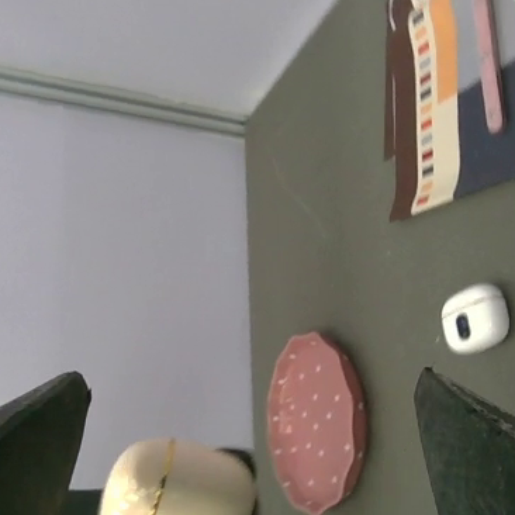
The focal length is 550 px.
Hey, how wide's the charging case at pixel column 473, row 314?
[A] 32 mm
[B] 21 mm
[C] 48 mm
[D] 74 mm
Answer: C
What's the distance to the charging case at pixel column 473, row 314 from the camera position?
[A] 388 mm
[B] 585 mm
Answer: A
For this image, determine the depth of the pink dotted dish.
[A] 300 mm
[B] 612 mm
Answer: B
